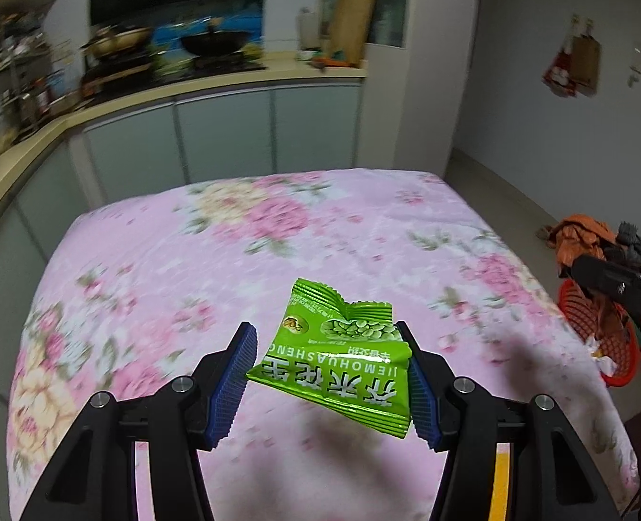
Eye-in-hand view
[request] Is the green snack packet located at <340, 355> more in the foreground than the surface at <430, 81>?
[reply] Yes.
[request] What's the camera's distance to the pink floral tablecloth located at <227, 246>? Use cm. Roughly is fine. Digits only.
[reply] 33
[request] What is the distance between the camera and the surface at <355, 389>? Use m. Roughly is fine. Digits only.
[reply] 0.09
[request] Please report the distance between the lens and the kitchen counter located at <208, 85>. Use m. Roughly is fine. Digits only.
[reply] 0.83
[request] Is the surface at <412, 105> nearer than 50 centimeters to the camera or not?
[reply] No.
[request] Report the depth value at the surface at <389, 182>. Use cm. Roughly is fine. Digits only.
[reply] 46
